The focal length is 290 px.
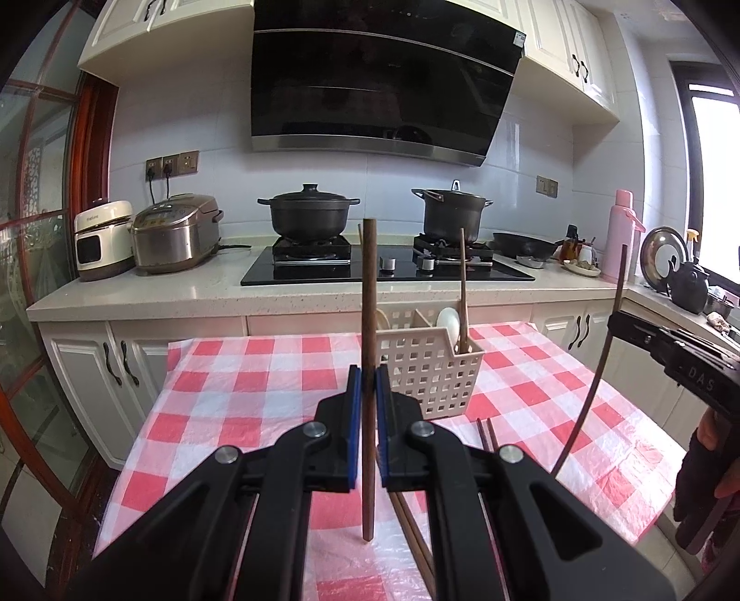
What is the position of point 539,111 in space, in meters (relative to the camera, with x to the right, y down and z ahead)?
(0.903, -1.026, 1.053)

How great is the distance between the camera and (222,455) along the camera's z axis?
6.0cm

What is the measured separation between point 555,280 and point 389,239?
65.1cm

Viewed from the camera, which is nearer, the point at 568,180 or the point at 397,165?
the point at 397,165

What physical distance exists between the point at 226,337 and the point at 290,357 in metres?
0.167

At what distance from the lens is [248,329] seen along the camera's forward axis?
1.854 feet

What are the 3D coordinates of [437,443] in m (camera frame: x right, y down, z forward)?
(0.018, 0.037, 0.068)

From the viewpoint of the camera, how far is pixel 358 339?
587mm

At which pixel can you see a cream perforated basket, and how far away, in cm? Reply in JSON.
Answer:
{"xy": [430, 370], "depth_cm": 32.6}

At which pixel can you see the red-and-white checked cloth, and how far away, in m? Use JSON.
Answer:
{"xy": [259, 370], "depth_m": 0.458}

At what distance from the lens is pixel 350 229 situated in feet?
3.652

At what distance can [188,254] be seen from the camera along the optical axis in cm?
68.6

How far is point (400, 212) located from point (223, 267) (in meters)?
0.727

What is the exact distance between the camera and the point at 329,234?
76.6 centimetres

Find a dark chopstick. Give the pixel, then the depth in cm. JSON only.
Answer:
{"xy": [601, 365], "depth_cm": 14.9}

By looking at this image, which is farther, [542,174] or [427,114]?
[542,174]

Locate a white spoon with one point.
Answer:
[449, 324]

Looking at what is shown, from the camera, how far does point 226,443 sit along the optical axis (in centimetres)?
29.8

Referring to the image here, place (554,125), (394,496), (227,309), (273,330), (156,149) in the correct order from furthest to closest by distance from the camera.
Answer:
1. (554,125)
2. (156,149)
3. (273,330)
4. (227,309)
5. (394,496)

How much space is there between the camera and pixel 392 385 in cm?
32.5

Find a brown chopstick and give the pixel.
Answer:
(369, 324)

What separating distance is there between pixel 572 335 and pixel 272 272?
3.228 feet
